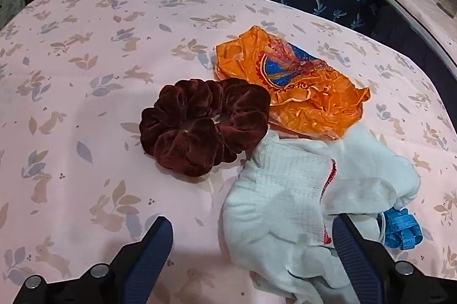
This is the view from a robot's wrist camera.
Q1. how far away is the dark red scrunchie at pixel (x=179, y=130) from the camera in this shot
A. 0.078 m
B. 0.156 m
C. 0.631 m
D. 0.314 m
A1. B

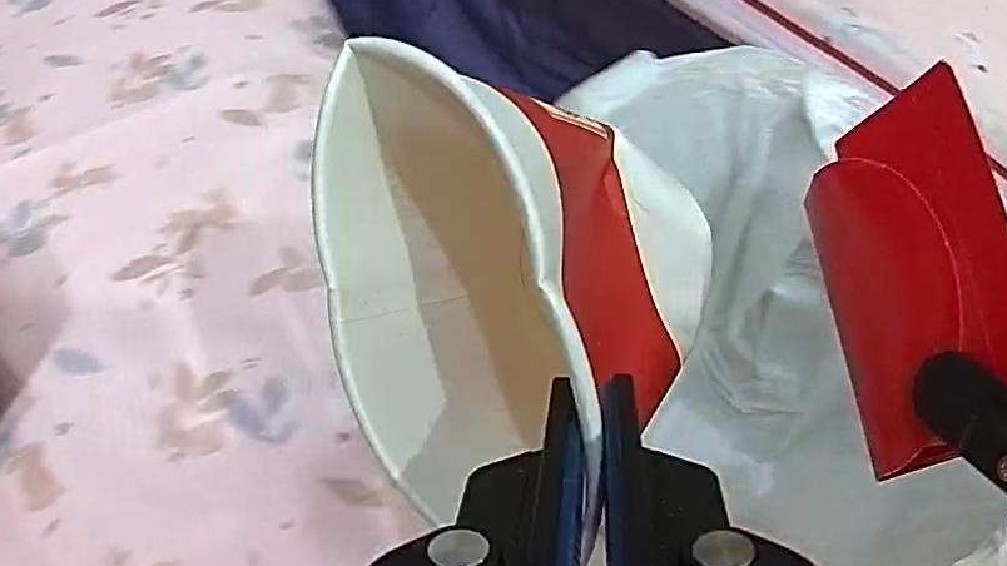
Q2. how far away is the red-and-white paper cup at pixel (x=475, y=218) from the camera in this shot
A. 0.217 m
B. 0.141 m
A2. B

